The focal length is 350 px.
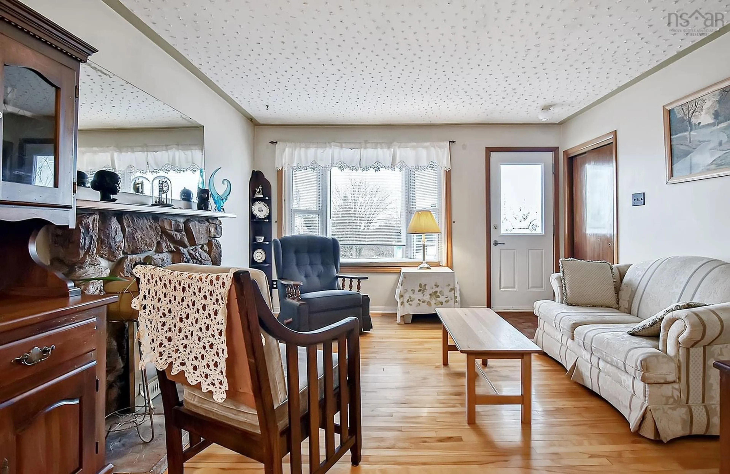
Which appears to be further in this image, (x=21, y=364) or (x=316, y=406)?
(x=316, y=406)

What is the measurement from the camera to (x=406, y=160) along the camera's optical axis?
448cm

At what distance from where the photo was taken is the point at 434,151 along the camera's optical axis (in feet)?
14.7

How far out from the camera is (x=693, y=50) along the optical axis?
8.63 ft

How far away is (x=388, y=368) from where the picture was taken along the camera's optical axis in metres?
2.73

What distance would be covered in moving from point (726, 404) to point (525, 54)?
2.52m

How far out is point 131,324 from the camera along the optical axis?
6.14 feet

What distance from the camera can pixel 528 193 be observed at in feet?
15.0

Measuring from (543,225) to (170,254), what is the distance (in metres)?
4.20

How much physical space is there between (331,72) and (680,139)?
281 centimetres

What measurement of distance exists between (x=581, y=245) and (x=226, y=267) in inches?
172

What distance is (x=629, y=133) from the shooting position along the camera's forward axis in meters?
3.32

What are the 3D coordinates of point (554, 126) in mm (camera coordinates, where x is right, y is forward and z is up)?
(2428, 4535, 1417)

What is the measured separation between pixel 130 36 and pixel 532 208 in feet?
14.5

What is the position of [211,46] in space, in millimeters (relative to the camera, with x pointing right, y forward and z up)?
(-1114, 2559, 1382)

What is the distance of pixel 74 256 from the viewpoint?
1.71 meters

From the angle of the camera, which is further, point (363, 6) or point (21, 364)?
point (363, 6)

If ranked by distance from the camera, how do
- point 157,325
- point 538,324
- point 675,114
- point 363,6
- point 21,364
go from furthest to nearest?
point 538,324 > point 675,114 > point 363,6 > point 157,325 > point 21,364

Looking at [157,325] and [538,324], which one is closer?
[157,325]

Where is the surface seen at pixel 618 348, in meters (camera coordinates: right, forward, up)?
(1.42, 1.98, -0.62)

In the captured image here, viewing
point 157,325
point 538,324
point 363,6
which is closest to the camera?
point 157,325

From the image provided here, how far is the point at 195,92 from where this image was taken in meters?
3.02

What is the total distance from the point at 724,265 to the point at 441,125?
122 inches
